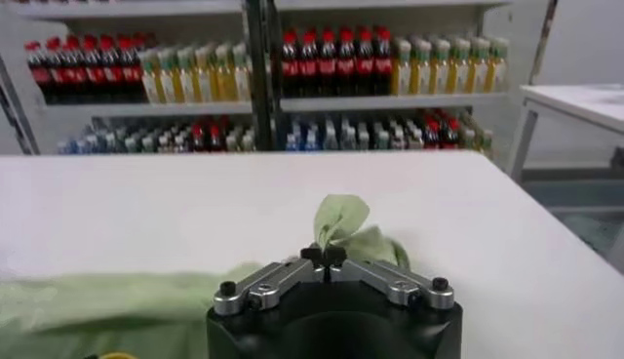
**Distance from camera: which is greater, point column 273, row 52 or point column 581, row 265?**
point column 273, row 52

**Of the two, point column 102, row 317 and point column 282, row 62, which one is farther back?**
point column 282, row 62

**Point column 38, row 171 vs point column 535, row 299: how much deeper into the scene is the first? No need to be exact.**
26 cm

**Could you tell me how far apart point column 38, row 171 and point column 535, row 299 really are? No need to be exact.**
73 cm

